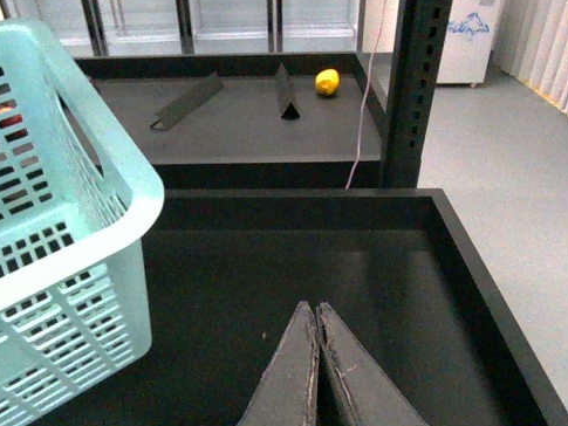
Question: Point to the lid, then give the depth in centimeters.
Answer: I don't see the lid anywhere in the frame.

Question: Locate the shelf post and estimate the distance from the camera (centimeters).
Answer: (422, 46), 66.9 cm

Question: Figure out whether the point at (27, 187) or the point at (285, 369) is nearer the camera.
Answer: the point at (285, 369)

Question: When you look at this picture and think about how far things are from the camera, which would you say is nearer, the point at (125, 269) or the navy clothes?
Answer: This photo doesn't show any navy clothes.

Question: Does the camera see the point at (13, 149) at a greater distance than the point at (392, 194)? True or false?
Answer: false

